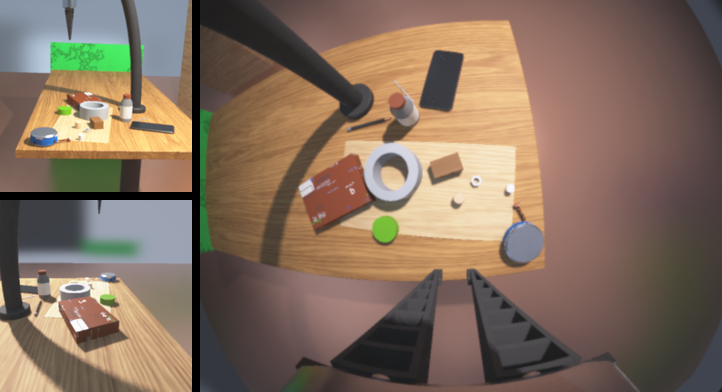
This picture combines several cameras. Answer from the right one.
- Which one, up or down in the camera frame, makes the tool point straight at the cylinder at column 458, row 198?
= up
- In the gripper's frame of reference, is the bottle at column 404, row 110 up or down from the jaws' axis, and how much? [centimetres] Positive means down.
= -18.8
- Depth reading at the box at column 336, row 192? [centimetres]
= 41.8
